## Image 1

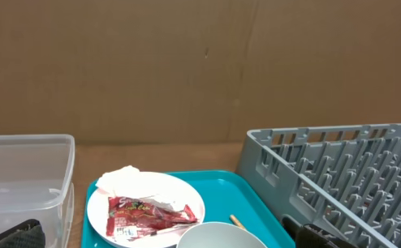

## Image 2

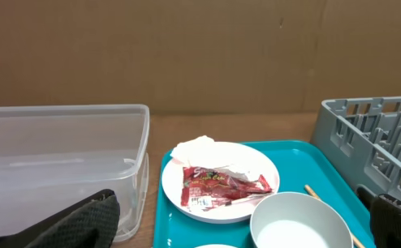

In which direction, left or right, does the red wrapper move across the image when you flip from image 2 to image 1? left
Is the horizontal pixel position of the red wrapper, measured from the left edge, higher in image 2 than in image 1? yes
